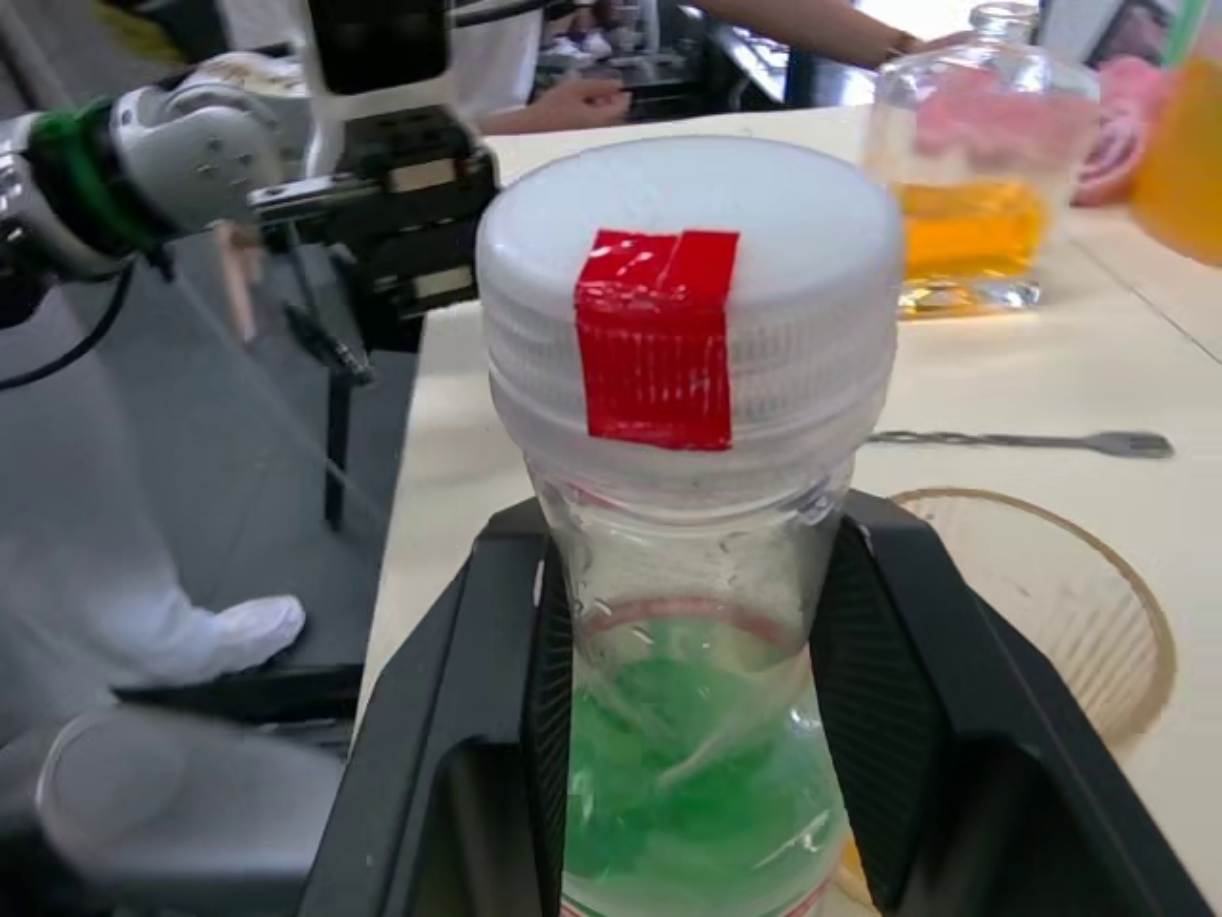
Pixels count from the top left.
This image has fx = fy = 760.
Seen from the camera, the white cap located at [812, 316] lies at a depth of 6 centimeters.
Edge to edge, the white cap located at [812, 316] spans 3 centimeters.
From the viewpoint of this photo, the bottle located at [982, 125] is 35 centimeters away.
